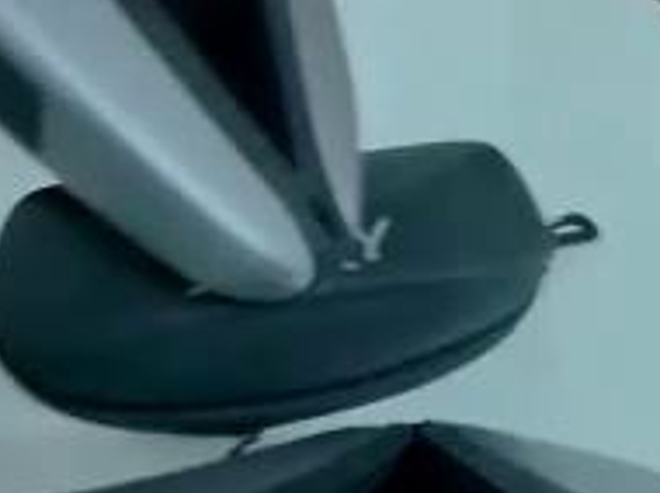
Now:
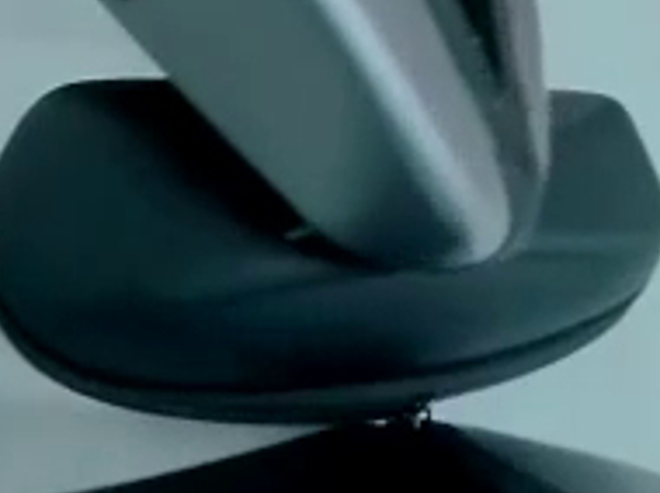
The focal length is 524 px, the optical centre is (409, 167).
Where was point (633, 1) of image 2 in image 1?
[565, 42]
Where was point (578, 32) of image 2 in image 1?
[509, 80]
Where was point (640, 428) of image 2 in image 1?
[571, 425]
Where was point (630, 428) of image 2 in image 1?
[560, 426]
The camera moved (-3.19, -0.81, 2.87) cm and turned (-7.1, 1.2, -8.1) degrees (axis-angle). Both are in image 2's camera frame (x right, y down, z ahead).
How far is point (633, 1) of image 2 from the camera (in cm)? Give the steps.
In image 1: (565, 42)
Lens distortion: too large to triangulate
Estimated depth ≈ 34.4 cm
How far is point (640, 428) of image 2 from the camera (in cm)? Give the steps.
In image 1: (571, 425)
Lens distortion: too large to triangulate
Estimated depth ≈ 14.6 cm
